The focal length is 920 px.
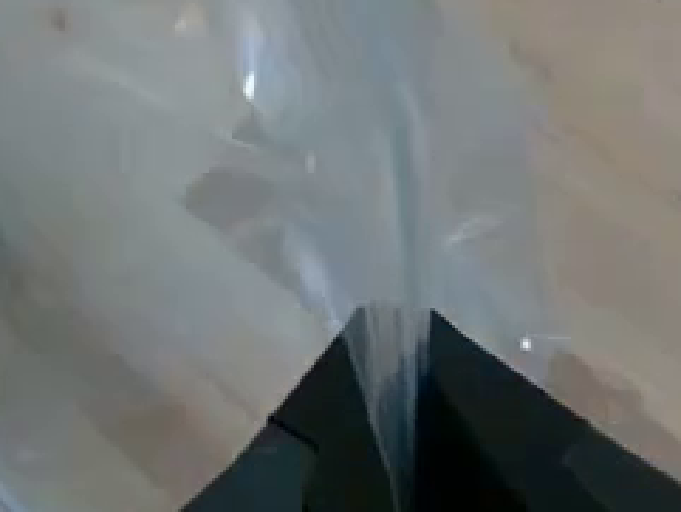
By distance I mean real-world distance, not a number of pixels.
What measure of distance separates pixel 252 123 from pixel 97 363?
0.355ft

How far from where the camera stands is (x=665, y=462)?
0.971 ft

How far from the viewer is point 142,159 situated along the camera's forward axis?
1.141ft

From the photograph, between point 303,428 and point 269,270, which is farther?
point 269,270

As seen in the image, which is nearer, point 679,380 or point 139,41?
point 679,380

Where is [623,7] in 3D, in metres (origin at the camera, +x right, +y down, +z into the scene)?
(0.095, -0.084, 0.305)

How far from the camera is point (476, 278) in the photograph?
0.313m

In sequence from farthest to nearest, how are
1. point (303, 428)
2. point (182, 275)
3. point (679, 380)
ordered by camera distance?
point (182, 275)
point (679, 380)
point (303, 428)

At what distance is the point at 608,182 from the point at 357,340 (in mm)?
229

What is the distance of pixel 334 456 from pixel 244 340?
0.873 feet

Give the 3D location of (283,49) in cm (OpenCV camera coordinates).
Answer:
(-2.1, -7.7, 33.6)

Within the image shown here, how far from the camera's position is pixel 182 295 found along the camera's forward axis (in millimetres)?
341

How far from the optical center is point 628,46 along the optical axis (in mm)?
304

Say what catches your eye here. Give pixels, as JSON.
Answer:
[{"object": "clear bag", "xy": [368, 312]}]

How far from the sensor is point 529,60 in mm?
312

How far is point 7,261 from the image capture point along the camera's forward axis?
360 mm

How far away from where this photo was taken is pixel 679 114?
29.9 cm

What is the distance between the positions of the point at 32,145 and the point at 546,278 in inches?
8.08
